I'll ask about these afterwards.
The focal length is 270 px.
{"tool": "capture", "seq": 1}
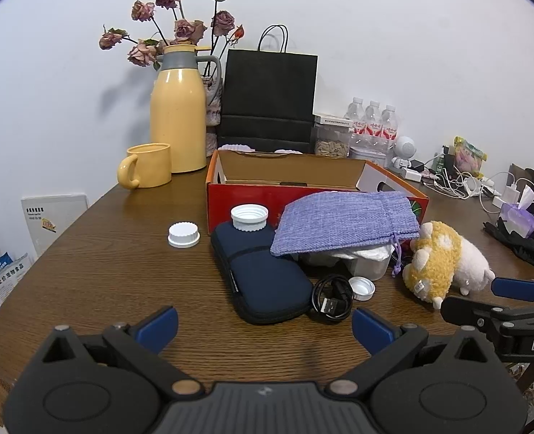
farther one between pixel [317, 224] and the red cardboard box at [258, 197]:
red cardboard box at [258, 197]
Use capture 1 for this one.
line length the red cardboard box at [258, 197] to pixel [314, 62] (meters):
0.54
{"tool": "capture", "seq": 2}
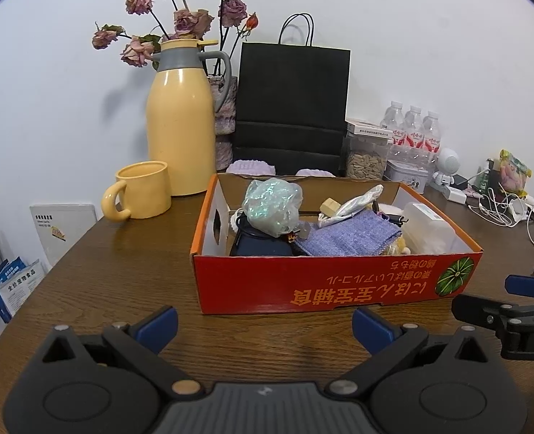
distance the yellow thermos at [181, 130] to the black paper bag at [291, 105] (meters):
0.27
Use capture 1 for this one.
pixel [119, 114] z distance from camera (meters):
0.78
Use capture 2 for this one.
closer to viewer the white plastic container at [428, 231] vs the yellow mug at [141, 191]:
white plastic container
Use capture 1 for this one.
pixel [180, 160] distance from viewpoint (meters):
0.59
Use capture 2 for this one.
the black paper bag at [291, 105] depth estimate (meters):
0.58
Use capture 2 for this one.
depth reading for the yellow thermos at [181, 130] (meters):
0.46
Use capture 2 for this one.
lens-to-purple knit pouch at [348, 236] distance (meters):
0.29
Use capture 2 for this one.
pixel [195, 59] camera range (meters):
0.43
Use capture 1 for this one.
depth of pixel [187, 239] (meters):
0.32
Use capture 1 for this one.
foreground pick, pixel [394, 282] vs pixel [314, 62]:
pixel [394, 282]
